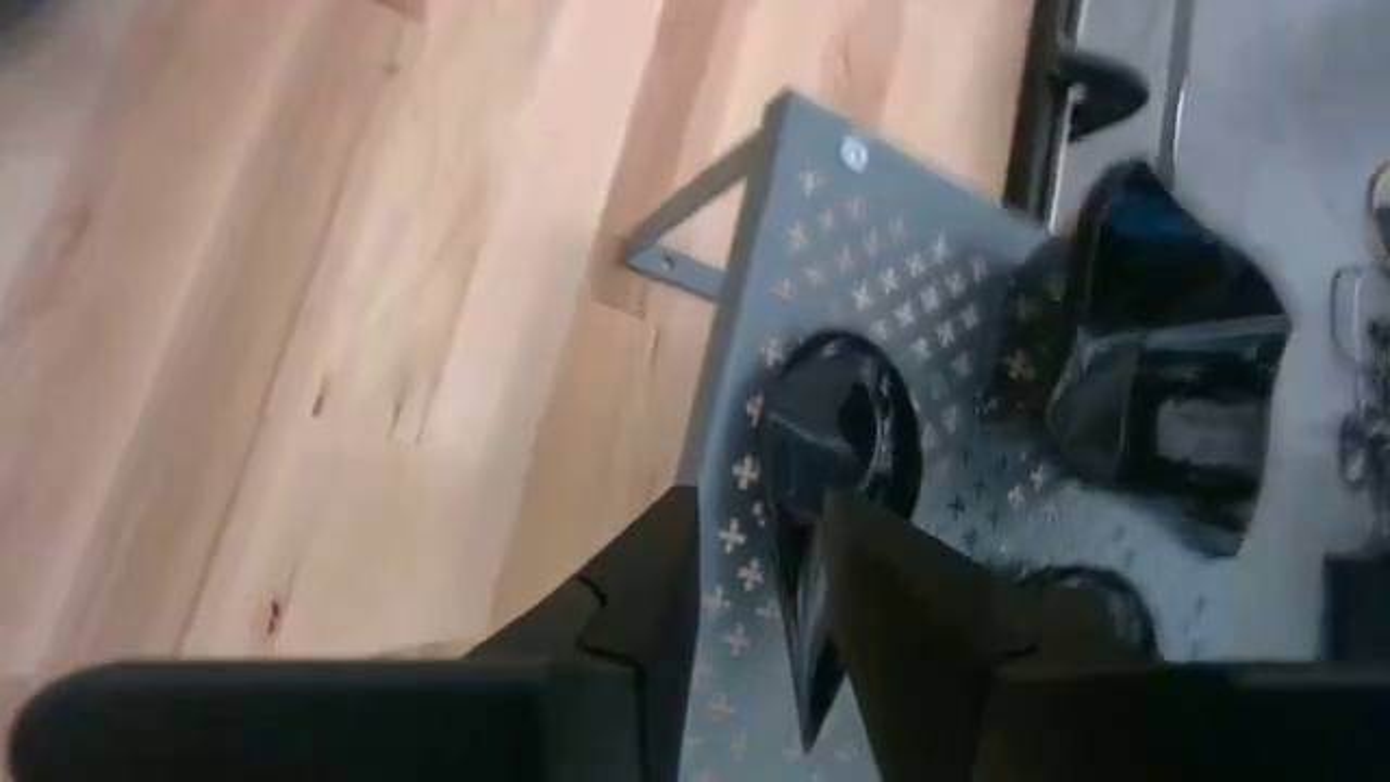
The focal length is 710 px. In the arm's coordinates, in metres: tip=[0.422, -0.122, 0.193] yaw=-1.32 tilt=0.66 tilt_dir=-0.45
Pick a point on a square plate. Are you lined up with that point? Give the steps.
Square plate: pixel (1163, 326)
Spot straight below the gripper: (500, 501)
Gap right in the image: about 0.138 m
Gap up in the image: about 0.049 m
Image right, in the arm's axes = (cos(yaw), sin(yaw)) = (cos(-1.32), sin(-1.32)) = (0.248, -0.969)
Image up, in the arm's axes = (-sin(yaw), cos(yaw)) = (0.969, 0.248)
Move = gap right * image right + gap up * image up = 0.138 * (0.248, -0.969) + 0.049 * (0.969, 0.248) = (0.082, -0.122) m
Goal = tip + move = (0.422, -0.122) + (0.082, -0.122) = (0.504, -0.244) m
Length of the move = sqrt(0.082^2 + (-0.122)^2) = 0.147 m
Lined up (within 0.02 m)? 0.147 >= 0.02, so no
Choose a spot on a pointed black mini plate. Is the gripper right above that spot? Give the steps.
Pointed black mini plate: pixel (837, 424)
Spot straight below the gripper: (500, 501)
Gap right in the image: about 0.053 m
Gap up in the image: about 0.022 m
Image right, in the arm's axes = (cos(yaw), sin(yaw)) = (cos(-1.32), sin(-1.32)) = (0.248, -0.969)
Image up, in the arm's axes = (-sin(yaw), cos(yaw)) = (0.969, 0.248)
Move = gap right * image right + gap up * image up = 0.053 * (0.248, -0.969) + 0.022 * (0.969, 0.248) = (0.034, -0.046) m
Goal = tip + move = (0.422, -0.122) + (0.034, -0.046) = (0.456, -0.168) m
Length of the move = sqrt(0.034^2 + (-0.046)^2) = 0.057 m
Lined up (within 0.02 m)? 0.057 >= 0.02, so no
